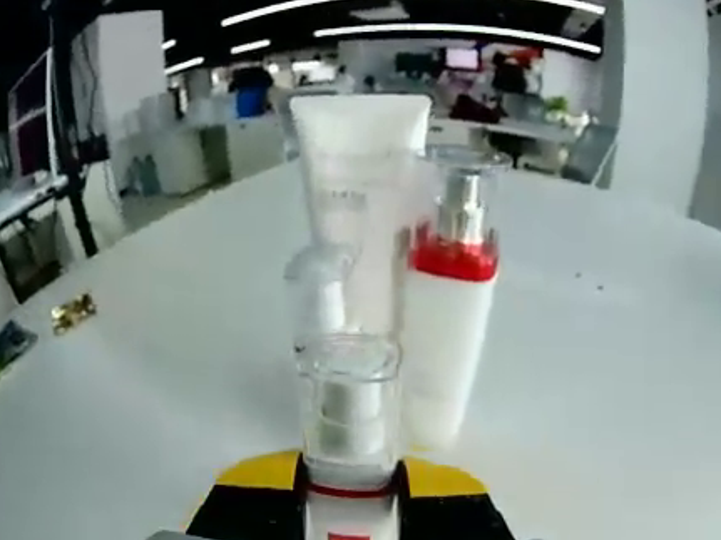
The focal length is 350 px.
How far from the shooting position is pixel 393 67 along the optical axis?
13.669 ft

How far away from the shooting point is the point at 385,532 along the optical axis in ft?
0.32

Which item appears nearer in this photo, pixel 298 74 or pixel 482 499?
pixel 482 499

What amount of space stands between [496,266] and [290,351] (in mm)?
189

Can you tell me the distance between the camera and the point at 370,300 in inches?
6.71

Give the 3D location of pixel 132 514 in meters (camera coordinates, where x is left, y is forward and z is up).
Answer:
(0.136, 0.140, -0.143)

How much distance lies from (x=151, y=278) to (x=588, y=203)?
2.592 ft

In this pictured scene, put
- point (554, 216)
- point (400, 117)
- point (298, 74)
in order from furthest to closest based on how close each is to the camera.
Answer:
1. point (298, 74)
2. point (554, 216)
3. point (400, 117)

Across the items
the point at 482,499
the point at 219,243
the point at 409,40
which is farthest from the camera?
the point at 409,40

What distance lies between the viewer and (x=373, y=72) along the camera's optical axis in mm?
4252

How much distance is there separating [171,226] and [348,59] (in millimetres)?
4646

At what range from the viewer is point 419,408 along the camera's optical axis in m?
0.18

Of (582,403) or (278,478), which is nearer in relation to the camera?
(278,478)

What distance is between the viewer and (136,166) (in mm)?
3194

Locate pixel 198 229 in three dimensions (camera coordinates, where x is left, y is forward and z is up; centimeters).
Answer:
(25.6, 51.8, 6.7)

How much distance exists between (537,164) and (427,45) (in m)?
2.64

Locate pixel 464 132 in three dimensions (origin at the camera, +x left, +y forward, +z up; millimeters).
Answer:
(-642, 2022, 858)

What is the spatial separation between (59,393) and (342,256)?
0.948 feet

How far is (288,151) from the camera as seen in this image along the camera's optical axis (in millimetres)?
1906

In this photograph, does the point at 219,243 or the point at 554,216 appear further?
the point at 554,216

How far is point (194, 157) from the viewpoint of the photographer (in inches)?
120.57

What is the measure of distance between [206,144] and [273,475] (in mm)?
3592

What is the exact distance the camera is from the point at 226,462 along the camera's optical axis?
18.3 cm
